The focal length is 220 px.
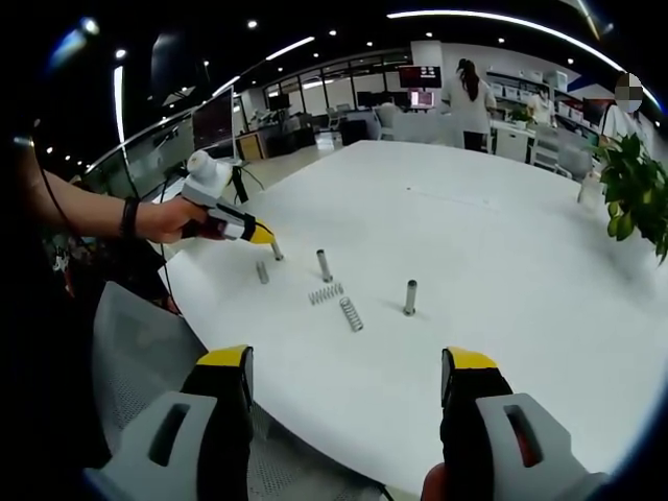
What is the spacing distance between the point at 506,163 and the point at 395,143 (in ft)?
1.926

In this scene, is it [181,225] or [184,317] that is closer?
[181,225]

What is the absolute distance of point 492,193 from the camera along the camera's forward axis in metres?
0.509

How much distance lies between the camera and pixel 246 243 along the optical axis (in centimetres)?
48.5

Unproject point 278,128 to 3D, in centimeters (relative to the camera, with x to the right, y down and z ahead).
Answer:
(-152.8, -299.7, 448.5)

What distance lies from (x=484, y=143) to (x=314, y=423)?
9.283 feet

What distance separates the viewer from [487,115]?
5.336 feet

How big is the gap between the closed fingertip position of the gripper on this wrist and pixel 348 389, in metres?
0.130

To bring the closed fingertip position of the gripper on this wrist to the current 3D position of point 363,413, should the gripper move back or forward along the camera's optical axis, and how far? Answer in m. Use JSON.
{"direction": "forward", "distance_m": 0.067}

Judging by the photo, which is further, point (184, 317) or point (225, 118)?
point (225, 118)

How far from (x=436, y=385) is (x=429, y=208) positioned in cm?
39.4

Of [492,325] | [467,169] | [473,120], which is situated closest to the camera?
[492,325]

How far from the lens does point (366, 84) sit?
4473 millimetres

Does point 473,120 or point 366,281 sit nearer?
point 366,281

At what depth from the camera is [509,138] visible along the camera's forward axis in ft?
5.917

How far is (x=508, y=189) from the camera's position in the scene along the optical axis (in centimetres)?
52.3

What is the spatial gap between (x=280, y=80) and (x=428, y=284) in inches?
271.16

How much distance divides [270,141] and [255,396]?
5384 millimetres

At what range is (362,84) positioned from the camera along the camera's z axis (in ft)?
14.788

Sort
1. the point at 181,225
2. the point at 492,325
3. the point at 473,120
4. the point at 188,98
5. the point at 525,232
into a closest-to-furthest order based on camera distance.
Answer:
the point at 492,325 < the point at 181,225 < the point at 525,232 < the point at 473,120 < the point at 188,98

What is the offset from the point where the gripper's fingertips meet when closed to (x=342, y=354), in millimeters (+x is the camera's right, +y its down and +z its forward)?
(-4, 61, 129)

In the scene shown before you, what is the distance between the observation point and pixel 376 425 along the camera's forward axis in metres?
0.180

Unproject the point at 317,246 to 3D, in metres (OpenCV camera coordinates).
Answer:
(-0.048, -0.016, 0.431)

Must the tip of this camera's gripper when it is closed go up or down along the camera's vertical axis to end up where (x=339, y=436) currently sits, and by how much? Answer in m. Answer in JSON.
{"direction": "down", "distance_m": 0.129}

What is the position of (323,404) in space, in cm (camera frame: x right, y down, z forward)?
(-2.2, 16.7, 20.7)

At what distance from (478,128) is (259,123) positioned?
4953 mm

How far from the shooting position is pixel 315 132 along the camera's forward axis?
493.6 cm
